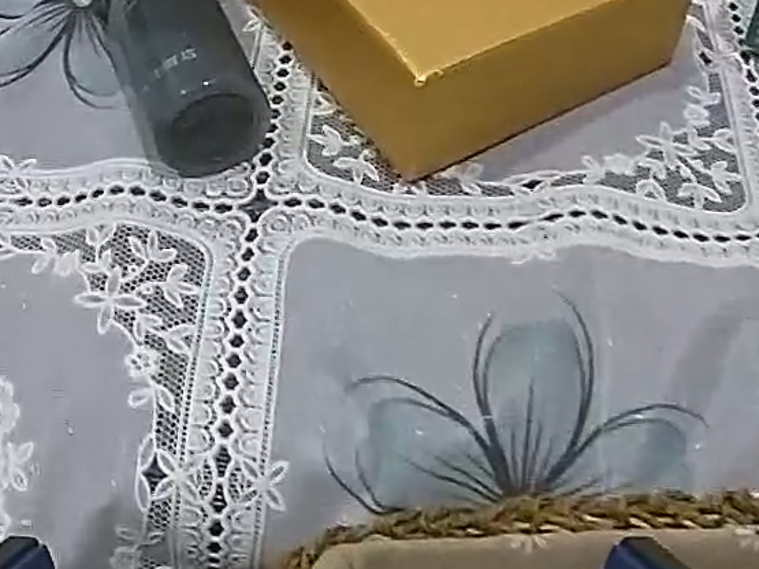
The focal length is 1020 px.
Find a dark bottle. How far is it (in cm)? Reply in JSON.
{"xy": [185, 75], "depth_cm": 21.7}
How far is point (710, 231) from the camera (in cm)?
22.2
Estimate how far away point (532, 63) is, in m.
0.223
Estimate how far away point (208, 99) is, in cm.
21.6
